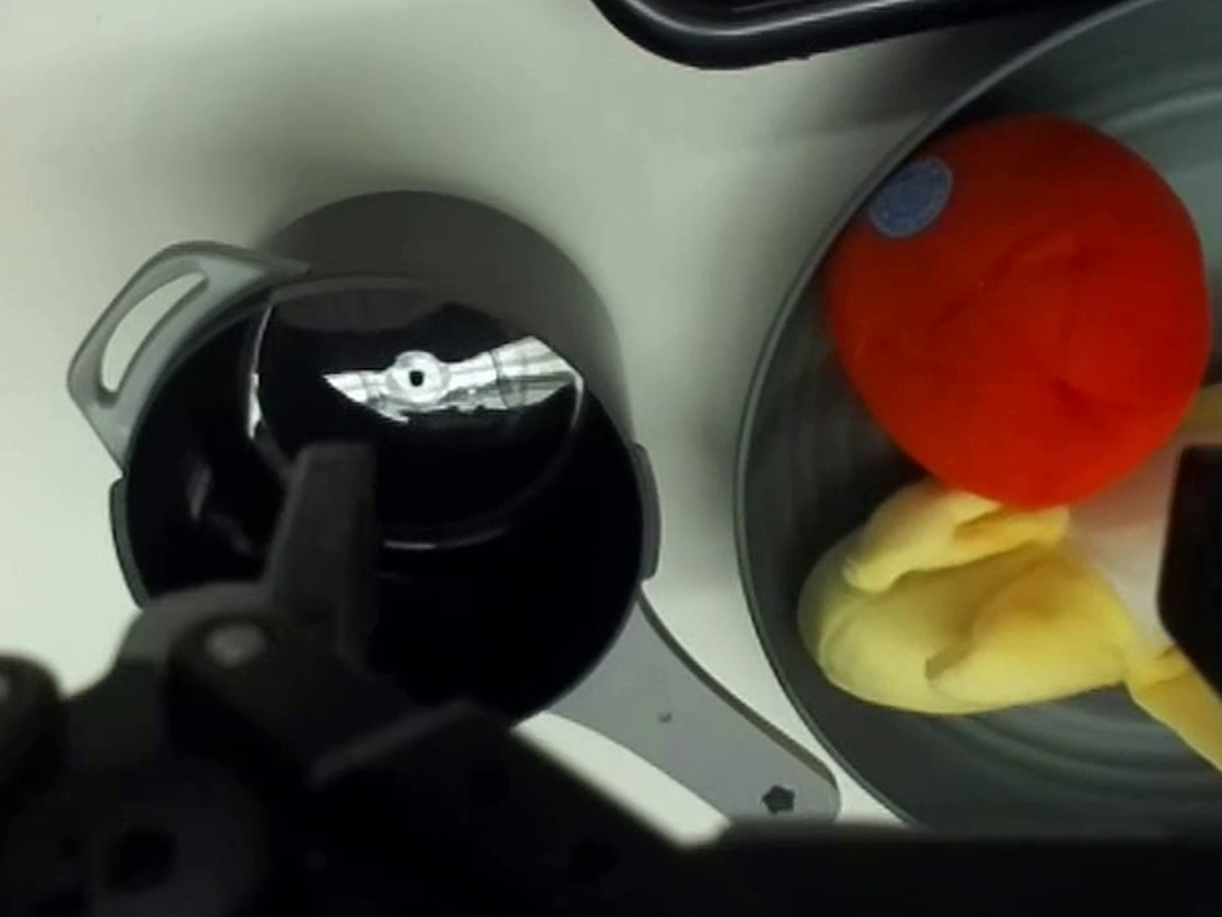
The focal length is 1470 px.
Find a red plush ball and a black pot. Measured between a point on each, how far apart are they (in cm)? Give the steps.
Red plush ball: pixel (1022, 310), depth: about 29.1 cm
Black pot: pixel (404, 330), depth: about 37.9 cm
Gap across the image: about 12.6 cm
Depth gap = 37.9 - 29.1 = 8.8 cm
Straight-line distance = sqrt(gap across the image^2 + depth gap^2) = sqrt(12.6^2 + 8.8^2) = 15.4 cm
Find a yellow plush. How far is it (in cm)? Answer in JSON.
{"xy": [977, 602], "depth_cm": 33.3}
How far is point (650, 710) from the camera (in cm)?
33.2
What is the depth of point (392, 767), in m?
0.093
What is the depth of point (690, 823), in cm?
43.4
